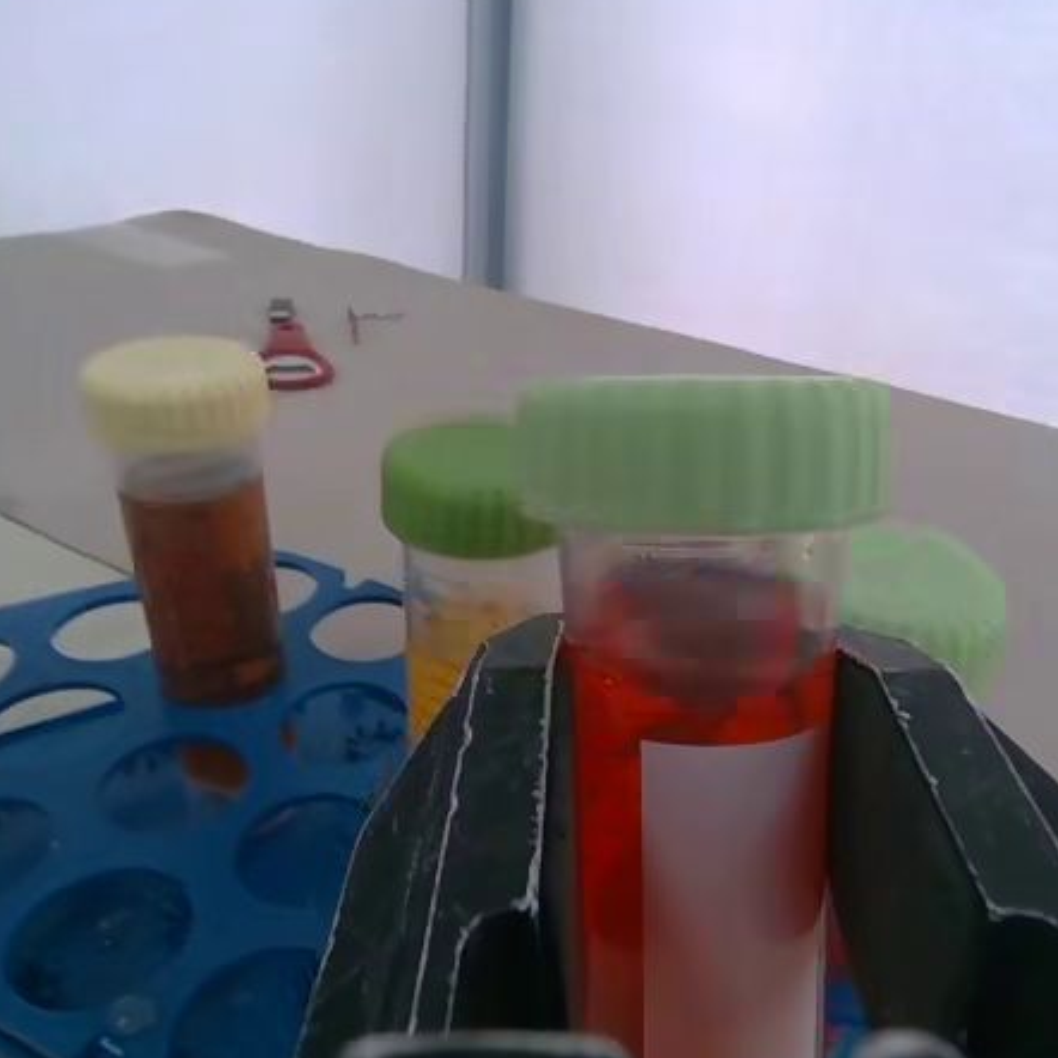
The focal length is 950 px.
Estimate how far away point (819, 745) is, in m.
0.08
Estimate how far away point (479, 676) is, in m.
0.08
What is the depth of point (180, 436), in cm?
17.3
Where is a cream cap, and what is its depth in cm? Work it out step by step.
Location: (168, 393)
Opposite edges: (85, 403), (266, 385)
Size in pixels = sqrt((266 - 85)^2 + (403 - 385)^2) = 182 px
Actual size: about 3.2 cm
Distance = focal length * actual size / size in pixels = 950 * 3.2 / 182 = 16.7 cm
